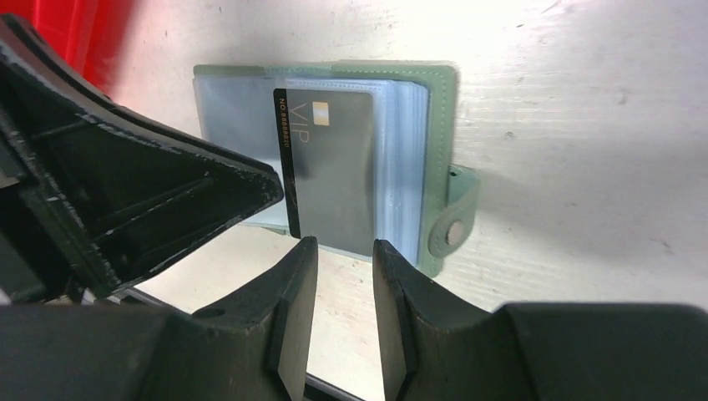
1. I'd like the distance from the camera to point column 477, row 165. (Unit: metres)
around 0.16 metres
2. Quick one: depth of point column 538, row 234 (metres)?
around 0.15 metres
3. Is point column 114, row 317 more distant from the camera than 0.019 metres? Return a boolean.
true
